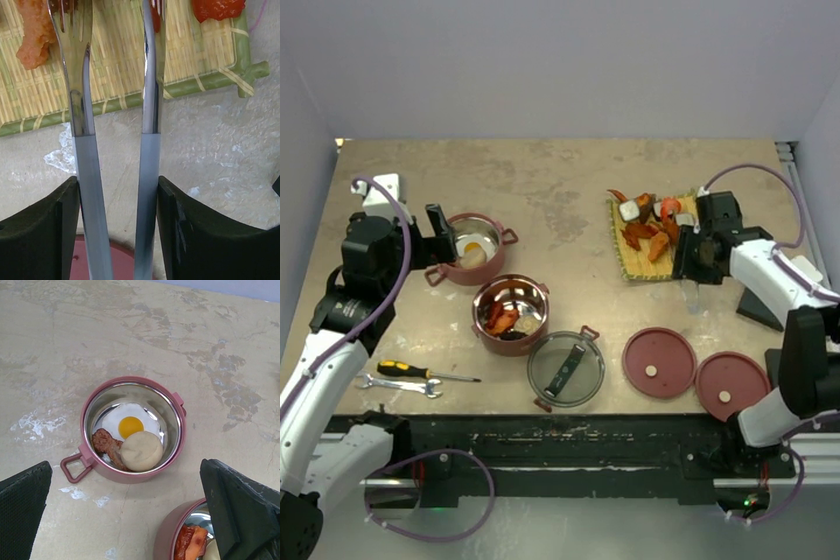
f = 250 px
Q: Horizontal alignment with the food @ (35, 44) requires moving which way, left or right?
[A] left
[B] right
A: [A] left
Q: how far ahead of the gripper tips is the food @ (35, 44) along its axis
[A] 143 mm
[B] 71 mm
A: [B] 71 mm
